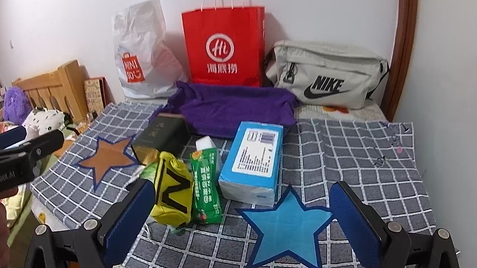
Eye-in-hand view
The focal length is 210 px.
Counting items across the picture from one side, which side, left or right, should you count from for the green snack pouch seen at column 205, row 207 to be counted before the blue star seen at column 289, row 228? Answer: left
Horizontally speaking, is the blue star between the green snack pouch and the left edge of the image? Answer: no
